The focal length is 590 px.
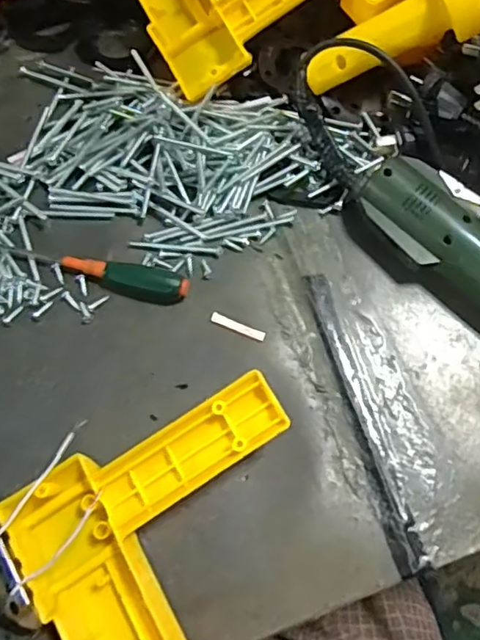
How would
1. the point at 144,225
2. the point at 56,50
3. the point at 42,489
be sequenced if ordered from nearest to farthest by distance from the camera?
1. the point at 42,489
2. the point at 144,225
3. the point at 56,50

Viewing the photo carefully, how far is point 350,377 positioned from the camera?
0.342 m

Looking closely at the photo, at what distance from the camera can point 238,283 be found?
0.364 metres

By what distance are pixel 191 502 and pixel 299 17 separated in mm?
321

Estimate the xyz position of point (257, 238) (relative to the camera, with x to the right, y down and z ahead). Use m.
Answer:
(0.011, -0.052, 0.371)

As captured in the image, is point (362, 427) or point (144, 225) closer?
point (362, 427)

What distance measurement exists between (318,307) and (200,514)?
0.435 ft

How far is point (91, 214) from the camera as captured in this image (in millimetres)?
381

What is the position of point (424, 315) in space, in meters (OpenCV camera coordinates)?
(0.113, -0.003, 0.353)

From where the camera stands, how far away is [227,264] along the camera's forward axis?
1.209 ft

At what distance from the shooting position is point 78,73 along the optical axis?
1.350 ft

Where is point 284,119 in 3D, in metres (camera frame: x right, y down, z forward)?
(0.030, -0.136, 0.385)

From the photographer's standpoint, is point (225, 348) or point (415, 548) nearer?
point (415, 548)

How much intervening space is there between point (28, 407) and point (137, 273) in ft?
0.315

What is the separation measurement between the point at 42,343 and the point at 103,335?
0.114 feet

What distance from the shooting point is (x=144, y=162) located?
385mm

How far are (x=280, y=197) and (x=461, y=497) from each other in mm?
208

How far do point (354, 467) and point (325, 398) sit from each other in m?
0.040

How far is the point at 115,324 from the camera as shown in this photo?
14.15 inches

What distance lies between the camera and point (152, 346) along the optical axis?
35.6 centimetres

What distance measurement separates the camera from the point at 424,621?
47.9cm

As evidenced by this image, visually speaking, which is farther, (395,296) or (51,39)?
(51,39)

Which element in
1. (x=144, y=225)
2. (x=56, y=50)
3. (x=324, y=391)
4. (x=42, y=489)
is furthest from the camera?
(x=56, y=50)
